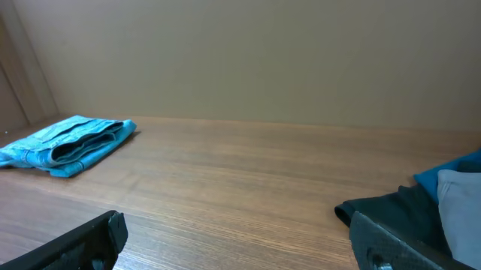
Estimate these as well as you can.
<question>How far does the dark cloth at 403,209 sit from the gripper fingertips?
A. 24.6 inches B. 12.8 inches</question>
<answer>B</answer>
